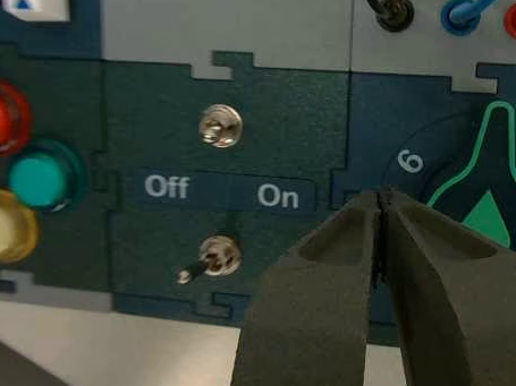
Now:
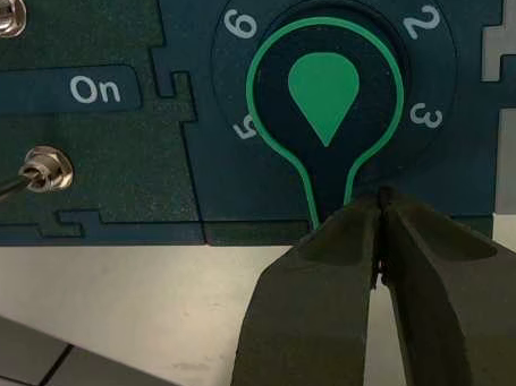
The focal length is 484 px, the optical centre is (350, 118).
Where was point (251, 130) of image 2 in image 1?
hidden
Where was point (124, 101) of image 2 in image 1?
[300, 208]
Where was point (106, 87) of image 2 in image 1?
[288, 195]
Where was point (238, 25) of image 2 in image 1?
[408, 162]
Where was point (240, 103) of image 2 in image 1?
hidden
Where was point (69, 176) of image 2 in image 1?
[237, 264]
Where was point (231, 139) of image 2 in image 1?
hidden
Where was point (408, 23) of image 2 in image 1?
out of view
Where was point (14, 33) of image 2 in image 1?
[226, 145]
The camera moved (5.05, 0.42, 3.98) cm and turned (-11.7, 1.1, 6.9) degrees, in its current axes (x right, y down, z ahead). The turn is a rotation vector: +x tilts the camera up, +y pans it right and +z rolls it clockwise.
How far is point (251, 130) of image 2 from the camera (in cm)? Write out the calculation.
Same point in image 1: hidden, so can't triangulate
Depth by eye ~ 15.3 cm
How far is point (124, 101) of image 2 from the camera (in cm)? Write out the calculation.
Same point in image 1: (300, 208)
Lens distortion: small
Corrected for the turn = (300, 208) rotated by (11.7, -1.1, -6.9) degrees = (297, 114)
Disparity in x = 297 - 124 = 173 px
Pixels from centre = 297 - 350 = -53 px
Depth = (focal length * move right - pixels from centre * move ahead) / disparity = (484 * 5.05 - (-53) * 3.98) / 173 = (2444.2 - (-210.94)) / 173 = 2655.14 / 173 = 15.3 cm
